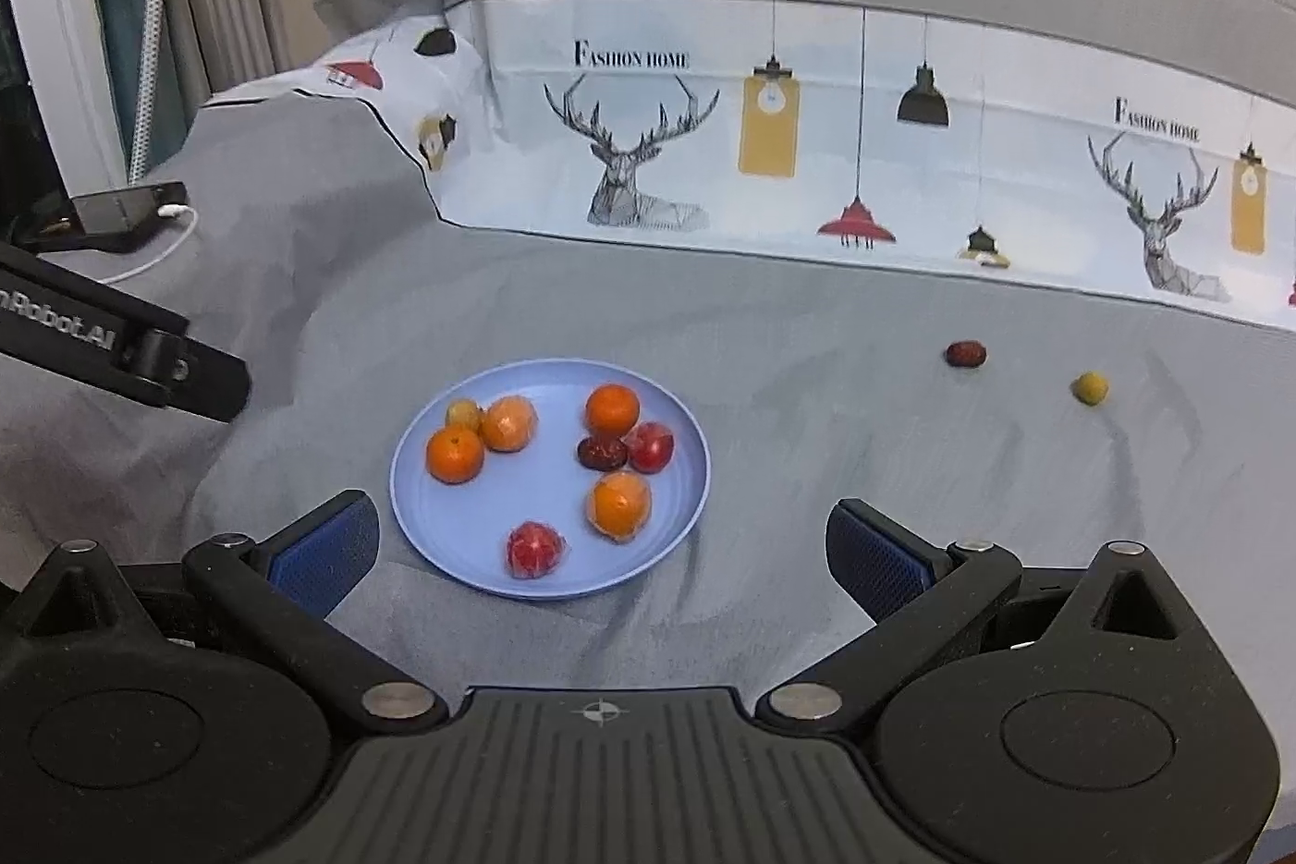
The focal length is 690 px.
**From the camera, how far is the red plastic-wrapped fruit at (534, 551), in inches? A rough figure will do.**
14

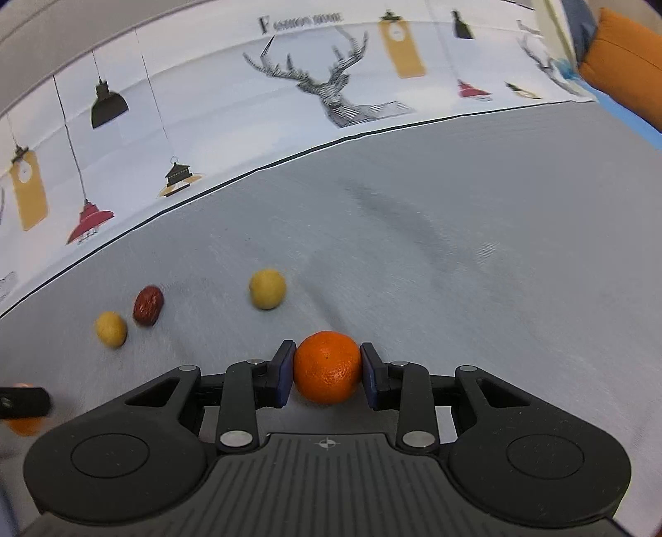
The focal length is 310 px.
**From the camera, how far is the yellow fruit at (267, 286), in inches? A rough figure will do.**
8

